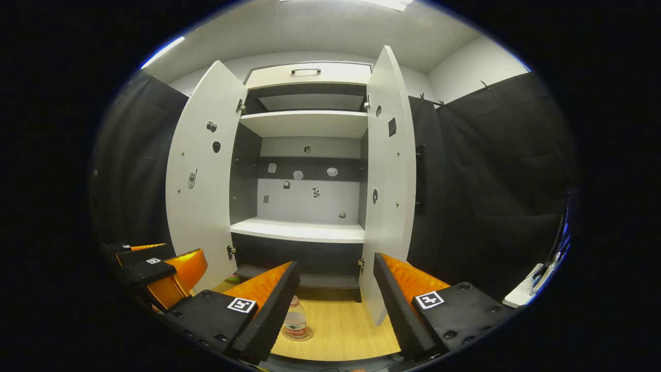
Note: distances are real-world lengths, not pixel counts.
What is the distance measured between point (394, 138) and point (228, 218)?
0.561 metres

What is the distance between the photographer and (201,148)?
0.308m

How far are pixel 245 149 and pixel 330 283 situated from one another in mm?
696

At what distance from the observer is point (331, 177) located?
801 millimetres

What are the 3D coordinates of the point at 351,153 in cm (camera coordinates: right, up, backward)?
(10.4, 21.1, -80.0)

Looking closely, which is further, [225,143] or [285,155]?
[285,155]

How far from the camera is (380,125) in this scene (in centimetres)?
38.9

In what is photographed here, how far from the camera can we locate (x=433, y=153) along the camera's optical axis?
3.132 ft

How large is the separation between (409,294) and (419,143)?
3.686 ft

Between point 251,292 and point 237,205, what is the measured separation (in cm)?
58.2

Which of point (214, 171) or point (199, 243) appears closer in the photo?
point (199, 243)

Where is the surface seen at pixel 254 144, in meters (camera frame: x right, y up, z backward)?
(-0.358, 0.239, -0.679)

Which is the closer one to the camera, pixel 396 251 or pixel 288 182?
pixel 396 251

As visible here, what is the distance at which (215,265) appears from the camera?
0.355 meters

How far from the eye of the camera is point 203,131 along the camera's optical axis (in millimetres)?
300

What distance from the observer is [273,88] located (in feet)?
1.674

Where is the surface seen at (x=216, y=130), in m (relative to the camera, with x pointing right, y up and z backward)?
(-0.331, 0.194, -0.360)

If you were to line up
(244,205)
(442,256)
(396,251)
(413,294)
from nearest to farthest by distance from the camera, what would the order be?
(413,294) < (396,251) < (244,205) < (442,256)

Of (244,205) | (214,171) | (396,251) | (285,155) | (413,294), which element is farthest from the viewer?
(285,155)

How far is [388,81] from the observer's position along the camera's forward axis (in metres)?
0.294

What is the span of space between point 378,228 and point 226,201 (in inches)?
18.77

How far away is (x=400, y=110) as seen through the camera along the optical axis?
26.0 cm

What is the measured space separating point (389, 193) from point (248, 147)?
23.72 inches
